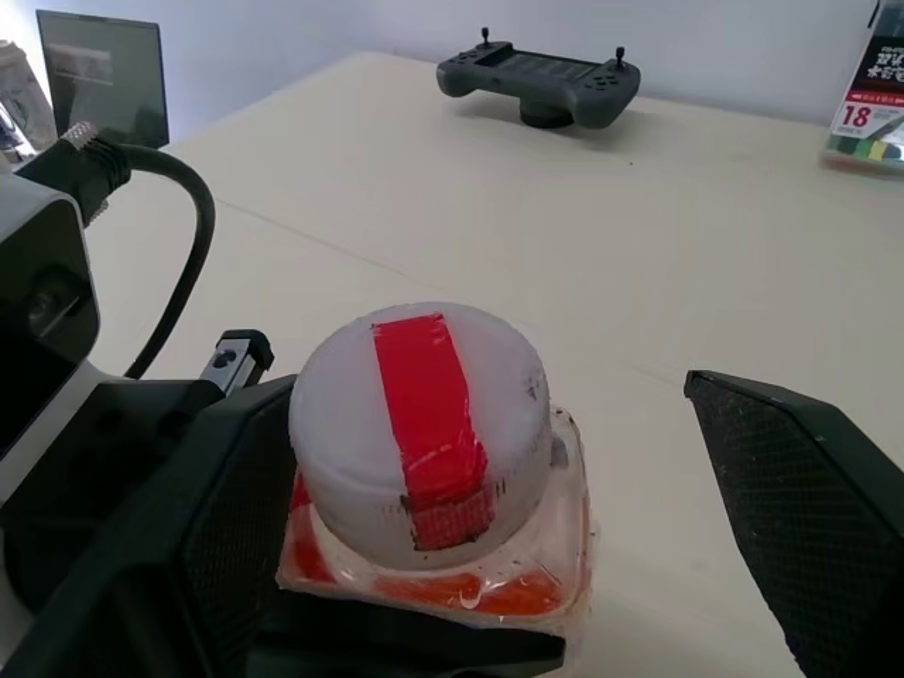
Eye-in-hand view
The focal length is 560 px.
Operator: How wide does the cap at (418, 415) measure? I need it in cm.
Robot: 3.7 cm
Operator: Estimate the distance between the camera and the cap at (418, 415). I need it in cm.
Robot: 7.7 cm
